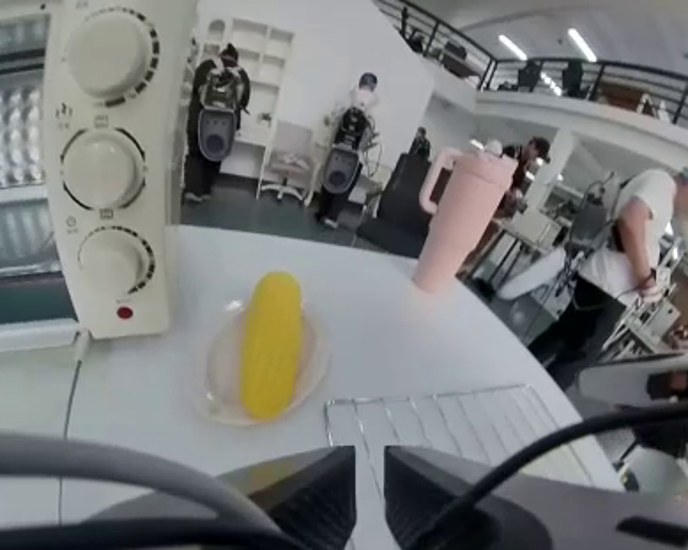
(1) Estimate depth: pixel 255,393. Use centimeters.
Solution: 17.4 centimeters
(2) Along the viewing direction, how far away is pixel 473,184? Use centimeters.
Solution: 37.9 centimeters
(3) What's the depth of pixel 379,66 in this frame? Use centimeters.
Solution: 301.7 centimeters
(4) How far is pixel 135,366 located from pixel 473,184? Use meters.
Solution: 0.471 meters
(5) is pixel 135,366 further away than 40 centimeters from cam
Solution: no
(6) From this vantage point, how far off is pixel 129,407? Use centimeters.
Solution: 15.4 centimeters
